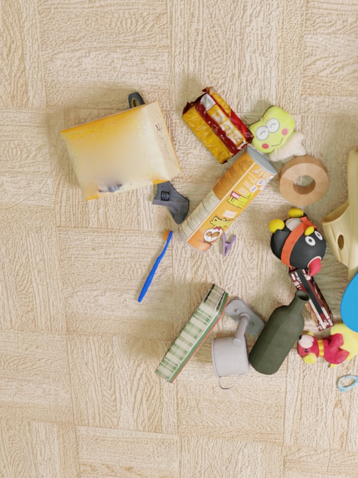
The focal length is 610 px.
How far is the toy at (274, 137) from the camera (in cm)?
114.1
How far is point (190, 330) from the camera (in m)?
1.242
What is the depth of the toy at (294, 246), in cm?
117.0
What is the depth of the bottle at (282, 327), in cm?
123.7
